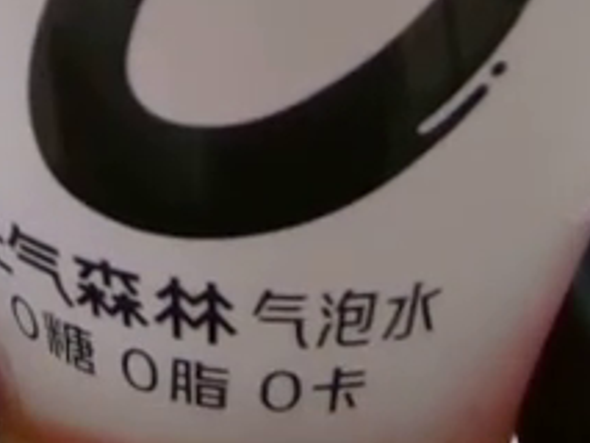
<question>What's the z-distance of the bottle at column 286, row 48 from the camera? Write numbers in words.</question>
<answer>Fifty-seven millimetres</answer>
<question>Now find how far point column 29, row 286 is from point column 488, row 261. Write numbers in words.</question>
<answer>Thirty-seven millimetres</answer>
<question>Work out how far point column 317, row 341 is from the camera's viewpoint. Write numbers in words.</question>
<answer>Seventy-two millimetres</answer>
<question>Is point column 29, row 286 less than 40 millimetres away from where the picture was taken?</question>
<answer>No</answer>
